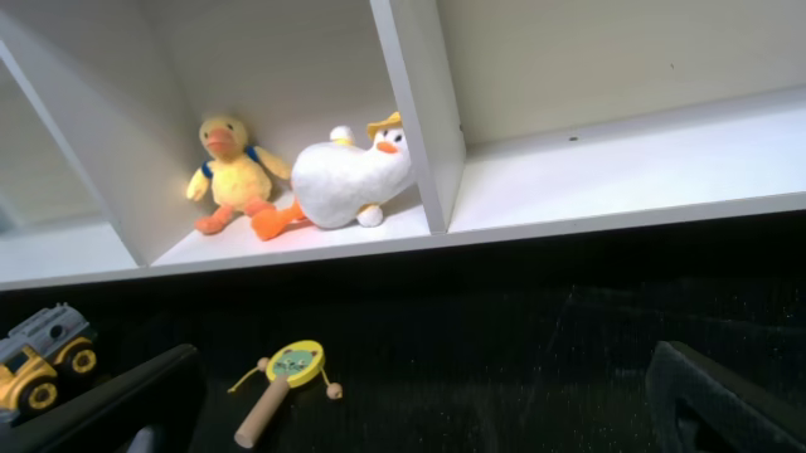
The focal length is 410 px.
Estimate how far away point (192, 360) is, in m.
0.089
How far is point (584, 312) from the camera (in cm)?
32.9
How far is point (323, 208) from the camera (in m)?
0.360
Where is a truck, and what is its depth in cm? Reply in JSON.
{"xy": [48, 346], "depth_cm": 40.7}
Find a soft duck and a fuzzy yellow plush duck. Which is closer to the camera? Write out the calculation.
Soft duck: at (348, 178), depth ≈ 34.2 cm
Fuzzy yellow plush duck: at (233, 171), depth ≈ 45.4 cm
Depths: 34.2 < 45.4
Closer: soft duck
